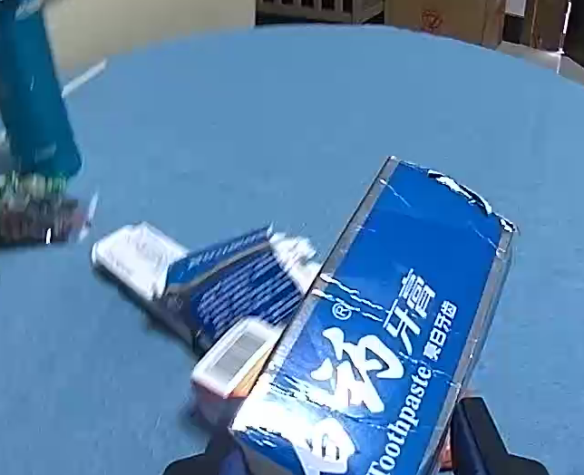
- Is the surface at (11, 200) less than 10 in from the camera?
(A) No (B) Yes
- A
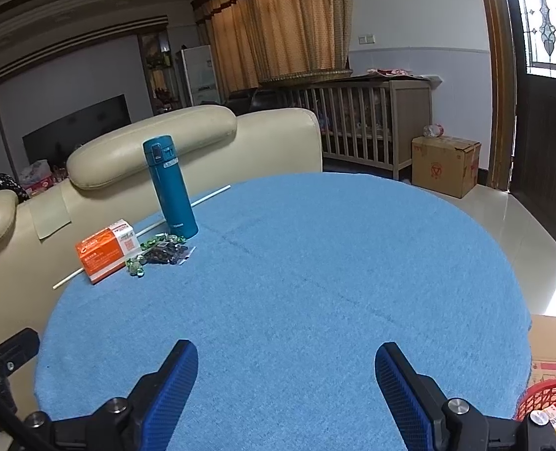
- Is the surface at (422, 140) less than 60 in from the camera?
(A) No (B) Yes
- A
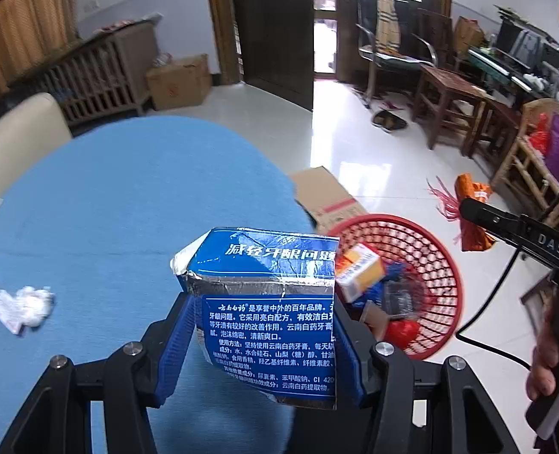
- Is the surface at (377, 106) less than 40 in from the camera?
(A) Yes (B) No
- B
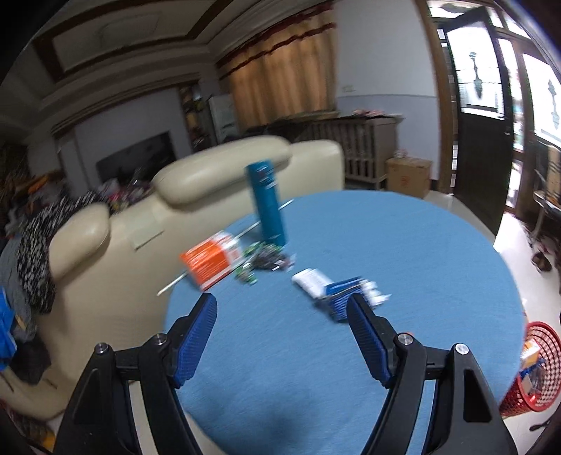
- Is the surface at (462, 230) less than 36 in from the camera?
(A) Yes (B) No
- A
